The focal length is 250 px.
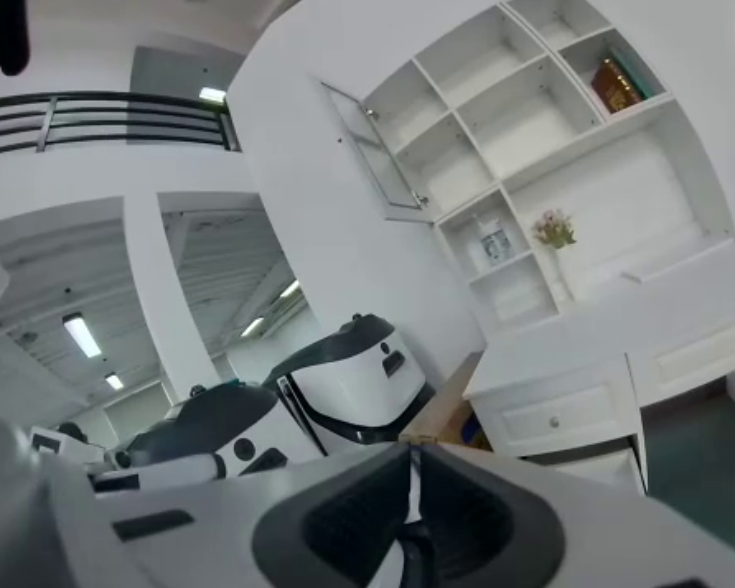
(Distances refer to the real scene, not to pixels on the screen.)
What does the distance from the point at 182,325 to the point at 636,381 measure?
5.940 feet

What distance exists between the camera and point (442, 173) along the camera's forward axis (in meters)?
1.079

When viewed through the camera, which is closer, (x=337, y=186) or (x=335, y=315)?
(x=337, y=186)

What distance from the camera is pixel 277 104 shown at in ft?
5.543

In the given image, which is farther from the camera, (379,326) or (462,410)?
(379,326)

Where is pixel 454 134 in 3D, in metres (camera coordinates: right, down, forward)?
(0.340, -0.689, 0.931)

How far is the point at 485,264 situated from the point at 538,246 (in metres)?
0.256

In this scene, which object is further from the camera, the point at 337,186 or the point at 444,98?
the point at 337,186

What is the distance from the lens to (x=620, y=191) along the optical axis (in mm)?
648

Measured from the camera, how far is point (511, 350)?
2.238ft

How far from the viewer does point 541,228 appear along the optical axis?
2.542 feet

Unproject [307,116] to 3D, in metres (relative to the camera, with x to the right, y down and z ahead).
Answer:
(-0.438, -1.194, 1.530)

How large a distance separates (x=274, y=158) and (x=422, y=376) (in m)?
1.864

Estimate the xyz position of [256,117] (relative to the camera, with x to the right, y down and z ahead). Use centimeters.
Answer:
(-97.7, -148.2, 187.5)

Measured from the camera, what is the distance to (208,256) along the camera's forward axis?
9.621 ft

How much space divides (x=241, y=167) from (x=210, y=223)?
75.6 cm

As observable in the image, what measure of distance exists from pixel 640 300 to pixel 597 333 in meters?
0.208

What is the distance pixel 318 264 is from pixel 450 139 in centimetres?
111.9

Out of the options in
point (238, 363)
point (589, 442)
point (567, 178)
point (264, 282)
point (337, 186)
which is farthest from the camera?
point (238, 363)

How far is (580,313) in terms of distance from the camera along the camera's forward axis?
622 mm

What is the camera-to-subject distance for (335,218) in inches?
60.89

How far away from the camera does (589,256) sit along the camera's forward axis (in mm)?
764

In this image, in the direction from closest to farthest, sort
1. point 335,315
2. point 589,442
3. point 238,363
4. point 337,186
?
point 589,442
point 337,186
point 335,315
point 238,363
